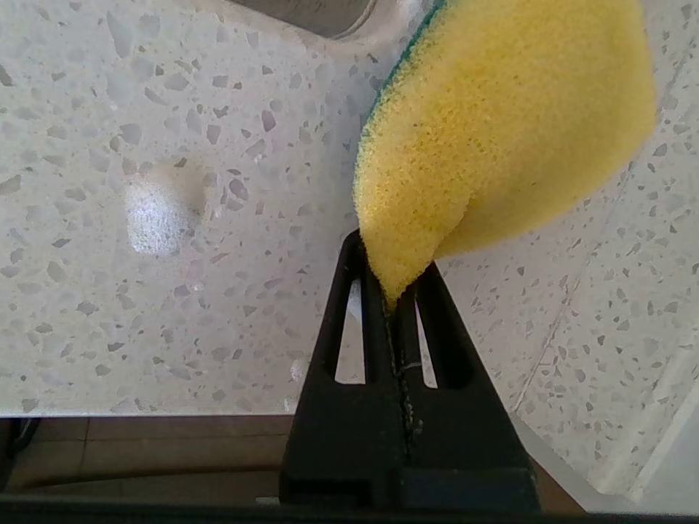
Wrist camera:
Input: depth of point <140, 124>
I need it in cm.
Output: Roughly 9.8 centimetres.
Input: depth of point <694, 186>
I need it in cm.
Output: Roughly 15.9 centimetres.
Input: depth of point <67, 373>
I need it in cm.
Output: Roughly 11.3 centimetres.
Input: depth of point <585, 335>
I need it in cm.
Output: Roughly 17.6 centimetres.
